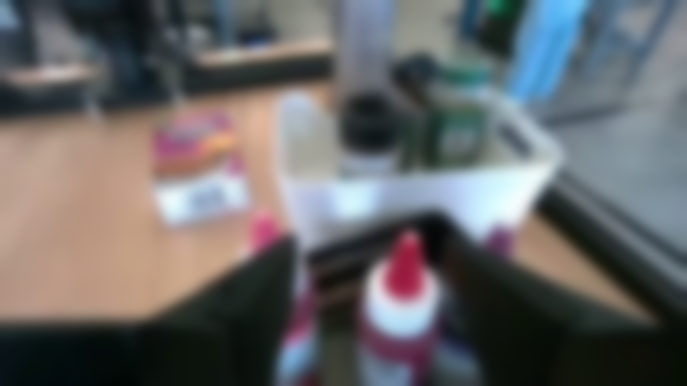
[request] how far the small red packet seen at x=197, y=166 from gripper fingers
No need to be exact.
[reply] ~230 mm
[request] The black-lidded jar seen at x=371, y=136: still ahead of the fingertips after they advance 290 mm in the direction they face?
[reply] nope
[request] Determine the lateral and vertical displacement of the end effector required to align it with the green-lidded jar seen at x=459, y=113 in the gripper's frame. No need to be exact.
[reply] 88 mm to the right and 14 mm up
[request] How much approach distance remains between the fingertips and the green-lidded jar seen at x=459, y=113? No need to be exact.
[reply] ~200 mm
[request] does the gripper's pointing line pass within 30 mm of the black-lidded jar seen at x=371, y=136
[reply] yep
